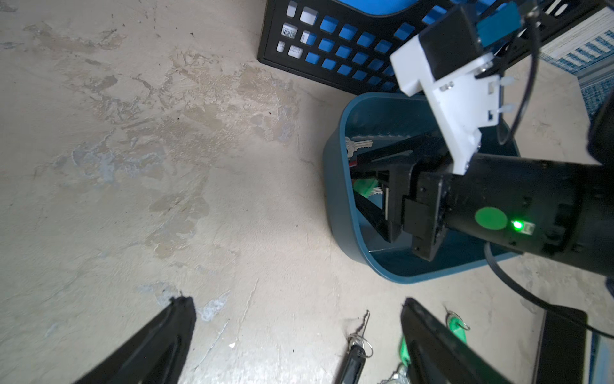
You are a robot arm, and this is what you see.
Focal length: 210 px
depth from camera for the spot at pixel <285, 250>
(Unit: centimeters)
21.5 cm
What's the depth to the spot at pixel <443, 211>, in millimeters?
147 mm
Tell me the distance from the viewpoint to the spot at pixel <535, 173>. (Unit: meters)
0.125 m
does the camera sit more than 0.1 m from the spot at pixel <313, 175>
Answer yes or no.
Yes
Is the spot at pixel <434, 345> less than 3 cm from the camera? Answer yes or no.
No
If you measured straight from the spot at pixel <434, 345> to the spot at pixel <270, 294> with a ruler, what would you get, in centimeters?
15.2 cm
